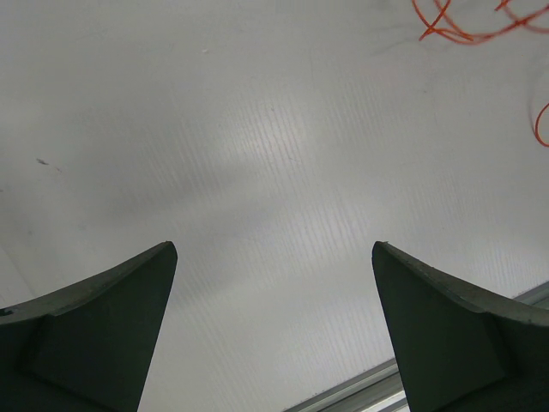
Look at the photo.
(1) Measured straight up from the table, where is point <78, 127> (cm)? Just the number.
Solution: 0.0
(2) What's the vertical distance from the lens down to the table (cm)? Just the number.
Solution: 25.5
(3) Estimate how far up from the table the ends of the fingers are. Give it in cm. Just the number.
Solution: 11.4
